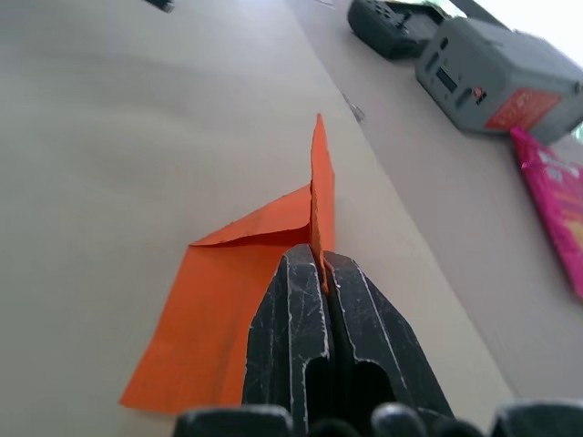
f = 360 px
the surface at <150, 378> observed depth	13.8 cm
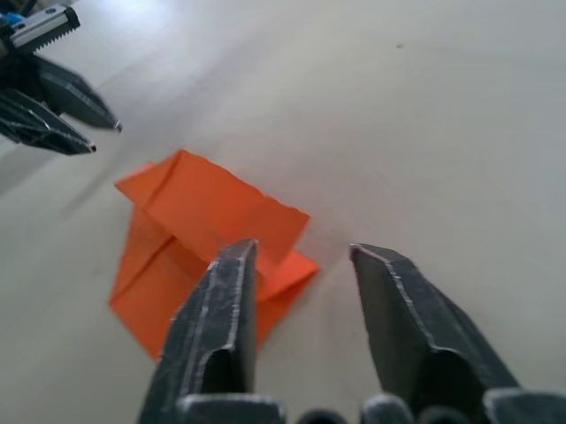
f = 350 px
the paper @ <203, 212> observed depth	15.6 cm
